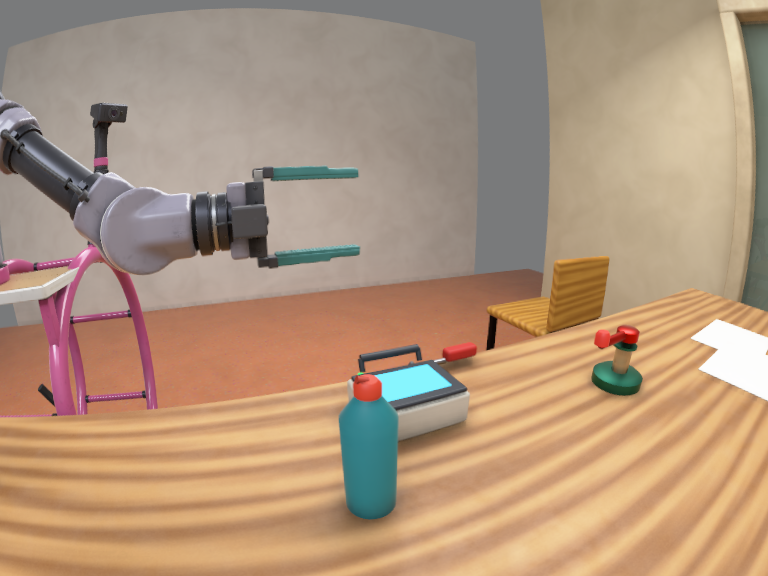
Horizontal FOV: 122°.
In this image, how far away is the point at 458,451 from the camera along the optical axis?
0.467m

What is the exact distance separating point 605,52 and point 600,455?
314.2 centimetres

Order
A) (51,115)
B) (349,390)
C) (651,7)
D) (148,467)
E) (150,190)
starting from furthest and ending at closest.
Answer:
(51,115)
(651,7)
(349,390)
(148,467)
(150,190)

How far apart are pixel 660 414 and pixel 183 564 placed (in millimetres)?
740

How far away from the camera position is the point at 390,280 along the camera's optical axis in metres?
4.418

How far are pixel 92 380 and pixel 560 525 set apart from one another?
277.4cm

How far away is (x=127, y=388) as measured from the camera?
73.87 inches

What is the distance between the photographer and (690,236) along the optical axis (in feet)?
6.034

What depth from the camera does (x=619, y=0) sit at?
5.919ft

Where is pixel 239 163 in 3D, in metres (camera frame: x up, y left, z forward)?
(1.292, 1.500, 3.392)

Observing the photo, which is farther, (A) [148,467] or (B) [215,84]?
(B) [215,84]

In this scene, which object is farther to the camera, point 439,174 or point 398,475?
point 439,174

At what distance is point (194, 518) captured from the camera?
0.323 m

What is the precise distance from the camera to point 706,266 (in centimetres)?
174.5

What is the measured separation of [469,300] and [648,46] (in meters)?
2.994

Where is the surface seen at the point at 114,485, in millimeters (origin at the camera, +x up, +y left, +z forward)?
(-266, 363, 339)

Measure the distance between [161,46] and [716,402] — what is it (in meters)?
4.635

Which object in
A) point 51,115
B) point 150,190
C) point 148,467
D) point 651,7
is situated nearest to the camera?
point 150,190

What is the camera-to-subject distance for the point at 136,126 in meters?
2.835

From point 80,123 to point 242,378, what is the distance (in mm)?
3244

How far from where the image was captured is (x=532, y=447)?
1.510 ft

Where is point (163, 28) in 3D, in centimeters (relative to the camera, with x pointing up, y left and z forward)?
(275.3, 233.9, 262.1)

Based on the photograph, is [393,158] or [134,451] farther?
[393,158]
